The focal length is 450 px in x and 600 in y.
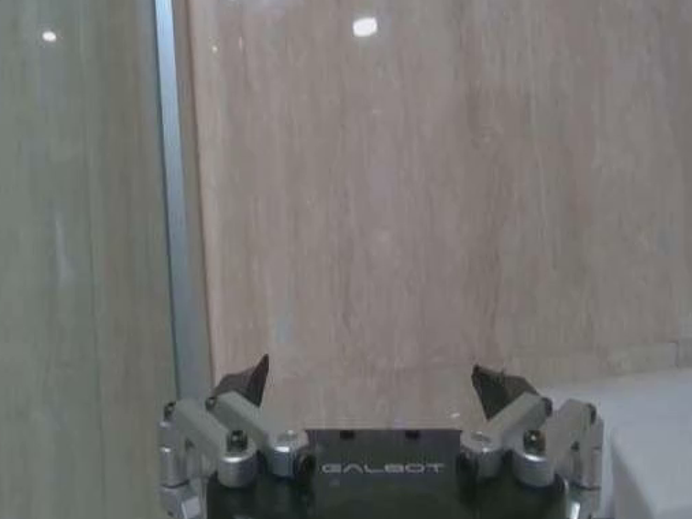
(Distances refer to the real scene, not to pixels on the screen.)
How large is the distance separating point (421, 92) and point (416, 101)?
0.011m

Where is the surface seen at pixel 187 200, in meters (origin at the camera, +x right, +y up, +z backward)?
(-0.198, 0.055, -0.554)

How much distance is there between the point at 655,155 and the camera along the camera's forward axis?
0.513 metres

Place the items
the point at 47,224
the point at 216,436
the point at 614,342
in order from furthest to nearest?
the point at 47,224 > the point at 614,342 > the point at 216,436

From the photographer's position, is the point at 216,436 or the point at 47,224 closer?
the point at 216,436

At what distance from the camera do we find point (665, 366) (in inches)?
19.54

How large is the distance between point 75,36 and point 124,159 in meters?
0.166

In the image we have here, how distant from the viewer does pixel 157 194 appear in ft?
1.828

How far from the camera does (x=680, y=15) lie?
51.7cm

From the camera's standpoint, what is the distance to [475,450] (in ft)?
0.386

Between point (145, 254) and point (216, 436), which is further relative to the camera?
point (145, 254)

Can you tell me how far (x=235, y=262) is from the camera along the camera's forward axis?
55.5 centimetres

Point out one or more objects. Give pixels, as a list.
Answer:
- glass shower door [37, 246]

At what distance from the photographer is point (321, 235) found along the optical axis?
1.792 feet

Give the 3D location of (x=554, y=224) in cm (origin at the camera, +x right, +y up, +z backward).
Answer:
(24.5, 3.0, -51.7)

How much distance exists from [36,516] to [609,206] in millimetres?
764

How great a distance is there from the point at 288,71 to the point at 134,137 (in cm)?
21.0

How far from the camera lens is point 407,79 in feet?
1.803
